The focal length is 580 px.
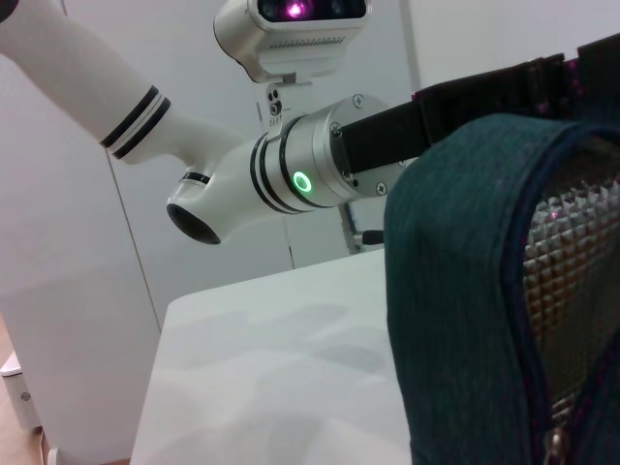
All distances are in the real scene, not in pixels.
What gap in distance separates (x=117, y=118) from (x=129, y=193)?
3.045 ft

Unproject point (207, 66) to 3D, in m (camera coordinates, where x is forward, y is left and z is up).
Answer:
(1.235, 0.228, 0.353)

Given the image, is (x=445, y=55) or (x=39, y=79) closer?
(x=39, y=79)

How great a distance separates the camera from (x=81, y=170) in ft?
4.255

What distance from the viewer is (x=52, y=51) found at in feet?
1.320

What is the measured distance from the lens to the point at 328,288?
2.150ft

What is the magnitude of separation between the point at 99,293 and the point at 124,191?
251mm

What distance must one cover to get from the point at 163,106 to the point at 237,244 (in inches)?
35.78

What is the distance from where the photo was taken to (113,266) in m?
1.351

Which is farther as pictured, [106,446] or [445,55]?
[106,446]

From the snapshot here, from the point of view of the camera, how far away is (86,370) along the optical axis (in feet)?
4.639

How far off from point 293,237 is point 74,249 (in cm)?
49.7

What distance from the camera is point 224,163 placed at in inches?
16.90

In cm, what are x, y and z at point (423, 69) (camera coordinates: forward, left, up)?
(119.1, -21.7, 33.4)

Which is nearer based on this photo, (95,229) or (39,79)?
(39,79)

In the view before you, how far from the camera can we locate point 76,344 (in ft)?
4.584

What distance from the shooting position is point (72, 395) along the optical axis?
1.431 metres

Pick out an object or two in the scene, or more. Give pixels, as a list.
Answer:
- blue bag [465, 292]
